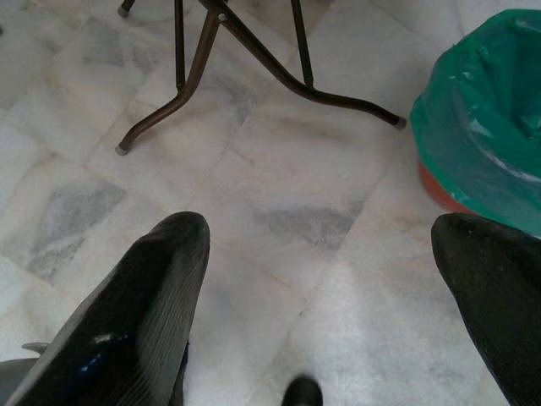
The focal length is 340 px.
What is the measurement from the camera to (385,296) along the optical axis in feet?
2.143

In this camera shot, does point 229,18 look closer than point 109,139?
Yes

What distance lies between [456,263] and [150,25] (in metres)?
1.012

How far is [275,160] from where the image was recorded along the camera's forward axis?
0.747 metres

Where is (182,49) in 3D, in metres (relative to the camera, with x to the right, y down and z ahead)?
(-0.173, -0.304, 0.662)

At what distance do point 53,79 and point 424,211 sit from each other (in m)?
0.960

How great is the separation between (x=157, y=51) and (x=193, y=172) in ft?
1.192

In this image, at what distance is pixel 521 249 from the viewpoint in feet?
0.218

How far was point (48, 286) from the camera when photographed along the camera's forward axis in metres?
0.721

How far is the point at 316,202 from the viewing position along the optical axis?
0.713 m

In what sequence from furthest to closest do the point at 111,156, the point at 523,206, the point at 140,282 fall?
the point at 111,156 → the point at 523,206 → the point at 140,282

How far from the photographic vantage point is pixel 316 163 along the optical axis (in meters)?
0.735

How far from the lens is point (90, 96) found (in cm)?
86.0

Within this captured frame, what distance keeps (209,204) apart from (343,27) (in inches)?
21.51

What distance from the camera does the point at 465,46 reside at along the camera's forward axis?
1.558 feet

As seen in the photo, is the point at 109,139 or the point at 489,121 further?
the point at 109,139

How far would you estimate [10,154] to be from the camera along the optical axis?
0.835m

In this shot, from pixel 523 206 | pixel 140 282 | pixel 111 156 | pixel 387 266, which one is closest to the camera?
pixel 140 282

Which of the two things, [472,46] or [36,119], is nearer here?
[472,46]

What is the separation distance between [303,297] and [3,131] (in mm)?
842

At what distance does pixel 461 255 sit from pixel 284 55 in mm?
825

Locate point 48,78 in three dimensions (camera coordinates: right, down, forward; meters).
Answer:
(-0.580, -0.334, 0.888)

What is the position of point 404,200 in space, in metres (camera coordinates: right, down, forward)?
(0.272, -0.009, 0.699)
